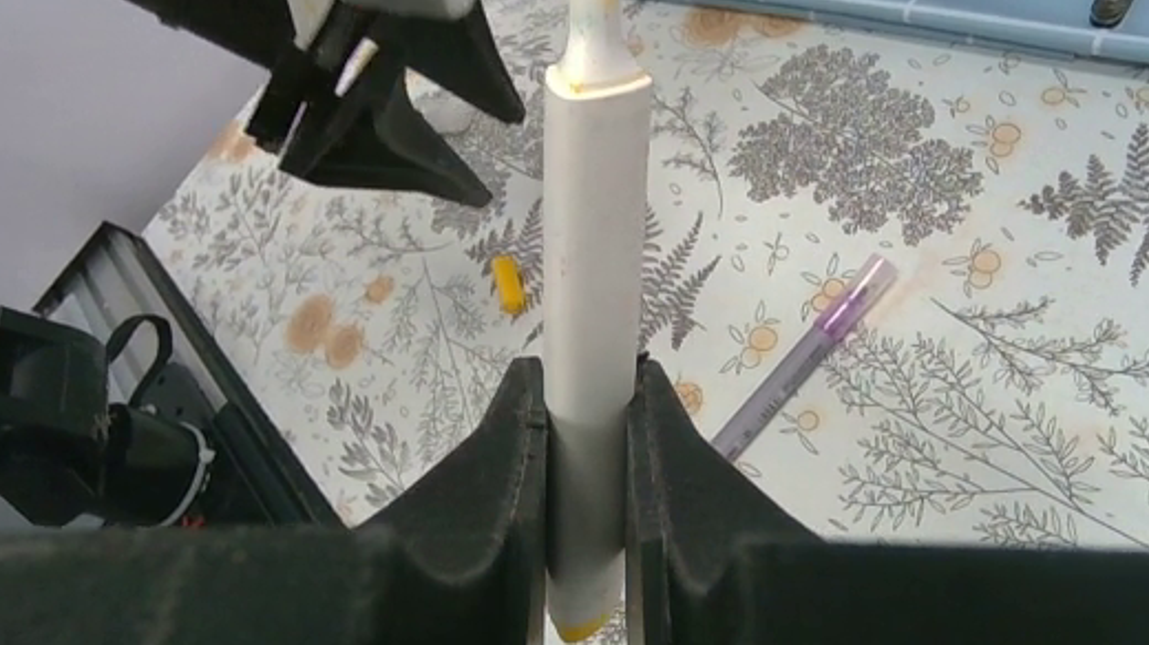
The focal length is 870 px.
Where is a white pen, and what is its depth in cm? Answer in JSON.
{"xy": [593, 217], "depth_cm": 10.2}
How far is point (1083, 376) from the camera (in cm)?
30.3
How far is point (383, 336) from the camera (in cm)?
49.5
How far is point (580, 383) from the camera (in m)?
0.113
